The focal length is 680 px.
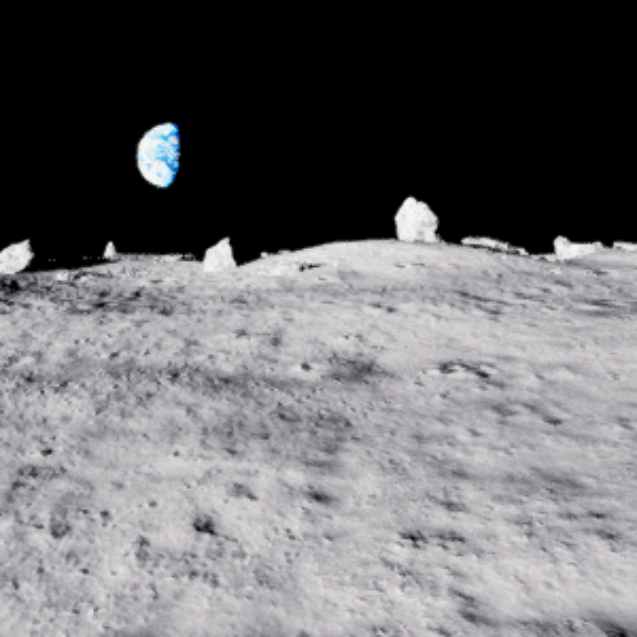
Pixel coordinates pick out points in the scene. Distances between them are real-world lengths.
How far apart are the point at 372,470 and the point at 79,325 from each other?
23435 millimetres

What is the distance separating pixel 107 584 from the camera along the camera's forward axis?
10.1m

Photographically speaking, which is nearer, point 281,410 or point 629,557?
point 629,557

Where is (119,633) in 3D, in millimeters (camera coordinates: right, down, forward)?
(-2450, 4015, 8764)

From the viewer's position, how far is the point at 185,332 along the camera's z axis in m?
29.0

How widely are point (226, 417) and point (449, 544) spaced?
8770 millimetres

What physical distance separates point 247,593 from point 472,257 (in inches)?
1290

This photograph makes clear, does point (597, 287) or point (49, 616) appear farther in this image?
point (597, 287)

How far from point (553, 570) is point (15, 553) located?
8.50 meters

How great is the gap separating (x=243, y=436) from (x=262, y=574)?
6165mm

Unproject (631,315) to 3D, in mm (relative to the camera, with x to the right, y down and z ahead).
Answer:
(11470, -73, 23484)

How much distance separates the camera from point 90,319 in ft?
113

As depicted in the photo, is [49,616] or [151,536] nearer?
[49,616]

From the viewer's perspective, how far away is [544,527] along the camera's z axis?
9.56 m

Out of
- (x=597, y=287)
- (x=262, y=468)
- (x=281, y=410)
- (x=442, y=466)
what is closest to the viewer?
(x=442, y=466)

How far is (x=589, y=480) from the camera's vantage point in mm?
10808

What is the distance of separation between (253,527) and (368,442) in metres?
3.74

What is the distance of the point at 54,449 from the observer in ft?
54.6

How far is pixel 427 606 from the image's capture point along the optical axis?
819cm

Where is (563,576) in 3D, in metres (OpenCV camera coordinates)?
(3.20, 3.39, 8.27)

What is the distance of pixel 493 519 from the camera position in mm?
10071

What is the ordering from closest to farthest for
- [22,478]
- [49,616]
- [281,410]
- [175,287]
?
[49,616], [22,478], [281,410], [175,287]

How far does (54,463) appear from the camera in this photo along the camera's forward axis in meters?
15.6
